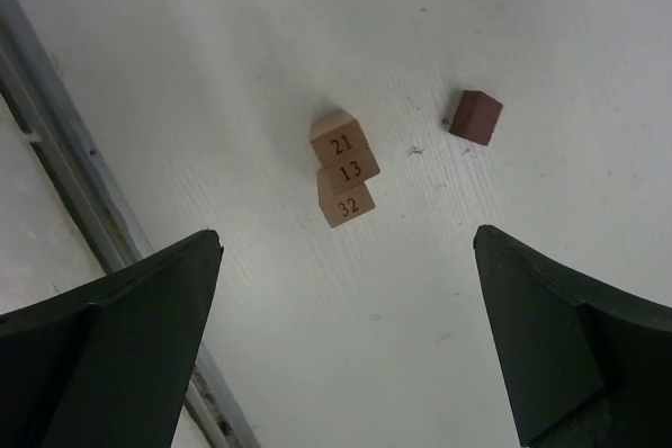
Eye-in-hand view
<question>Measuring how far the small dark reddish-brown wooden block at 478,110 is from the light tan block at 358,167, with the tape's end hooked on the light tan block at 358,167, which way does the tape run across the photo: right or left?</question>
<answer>right</answer>
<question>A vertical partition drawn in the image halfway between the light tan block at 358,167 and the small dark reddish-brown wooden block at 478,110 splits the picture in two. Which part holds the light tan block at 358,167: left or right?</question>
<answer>left</answer>
